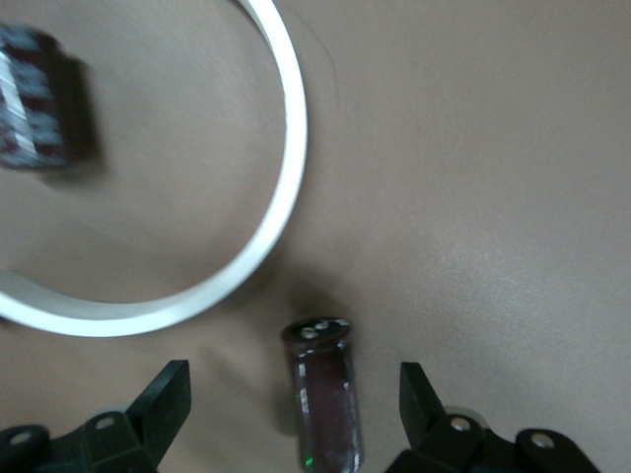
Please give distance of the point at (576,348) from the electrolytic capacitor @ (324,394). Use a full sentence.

A string stretched from the point at (576,348) to the electrolytic capacitor @ (324,394) would measure 5.0 inches.

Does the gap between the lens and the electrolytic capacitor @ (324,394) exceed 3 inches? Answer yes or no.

yes

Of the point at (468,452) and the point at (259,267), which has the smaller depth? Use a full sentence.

The nearer to the camera, of the point at (468,452) and the point at (259,267), is the point at (468,452).

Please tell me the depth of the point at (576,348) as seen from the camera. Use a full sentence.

The point at (576,348) lies at roughly 7.4 inches from the camera.

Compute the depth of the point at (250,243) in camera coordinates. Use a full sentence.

Relative to the camera, the point at (250,243) sits at a depth of 6.2 inches.

